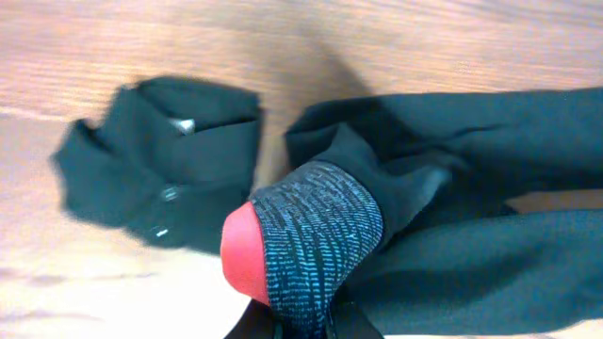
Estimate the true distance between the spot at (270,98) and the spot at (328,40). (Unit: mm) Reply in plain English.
The spot at (328,40) lies at a distance from the spot at (270,98) of about 115 millimetres.
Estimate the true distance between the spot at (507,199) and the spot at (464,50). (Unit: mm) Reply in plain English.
The spot at (464,50) lies at a distance from the spot at (507,199) of about 212 millimetres.
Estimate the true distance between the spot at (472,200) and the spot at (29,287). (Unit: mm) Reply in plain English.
The spot at (29,287) lies at a distance from the spot at (472,200) of about 539 millimetres.
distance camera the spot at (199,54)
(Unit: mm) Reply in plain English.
In this image, the depth of the spot at (199,54) is roughly 406 millimetres.
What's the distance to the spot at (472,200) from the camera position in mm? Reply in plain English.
The z-distance from the camera to the spot at (472,200) is 375 millimetres.
